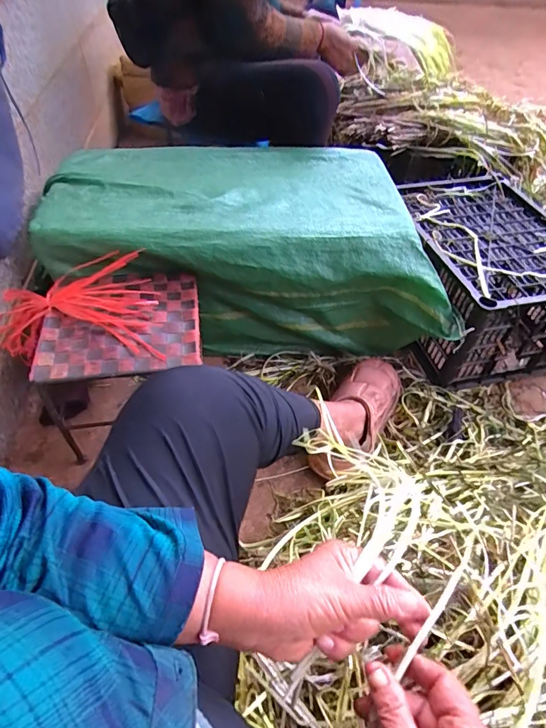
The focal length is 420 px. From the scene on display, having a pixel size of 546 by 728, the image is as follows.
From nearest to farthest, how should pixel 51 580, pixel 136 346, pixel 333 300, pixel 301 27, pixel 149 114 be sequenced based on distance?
pixel 51 580 < pixel 136 346 < pixel 333 300 < pixel 301 27 < pixel 149 114

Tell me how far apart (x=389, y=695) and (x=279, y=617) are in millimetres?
88

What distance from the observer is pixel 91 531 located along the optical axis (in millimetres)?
298

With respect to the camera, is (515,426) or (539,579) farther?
(515,426)

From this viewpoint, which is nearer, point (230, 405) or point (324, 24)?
point (230, 405)

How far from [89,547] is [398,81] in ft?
6.011

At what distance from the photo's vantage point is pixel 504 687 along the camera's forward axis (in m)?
0.416

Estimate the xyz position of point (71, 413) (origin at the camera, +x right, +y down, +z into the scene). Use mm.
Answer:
(-388, 95, 806)

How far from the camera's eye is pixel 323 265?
706 mm

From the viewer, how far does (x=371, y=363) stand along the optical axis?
82.9 centimetres

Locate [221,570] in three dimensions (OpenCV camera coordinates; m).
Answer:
(-0.038, 0.153, 0.310)

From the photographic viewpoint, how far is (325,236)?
699 mm

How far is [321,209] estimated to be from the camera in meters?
0.754

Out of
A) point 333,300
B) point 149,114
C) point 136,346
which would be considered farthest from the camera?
point 149,114

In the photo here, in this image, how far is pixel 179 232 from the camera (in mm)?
677

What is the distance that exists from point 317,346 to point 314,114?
1.609 ft

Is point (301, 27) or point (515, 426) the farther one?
point (301, 27)

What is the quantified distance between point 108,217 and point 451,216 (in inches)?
28.19

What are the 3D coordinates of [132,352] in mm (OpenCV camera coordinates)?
(-207, -17, 615)

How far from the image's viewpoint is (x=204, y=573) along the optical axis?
0.987 feet

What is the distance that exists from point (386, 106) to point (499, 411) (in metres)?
0.846

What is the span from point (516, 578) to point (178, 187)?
792 millimetres

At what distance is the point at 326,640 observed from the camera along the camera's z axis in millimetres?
310
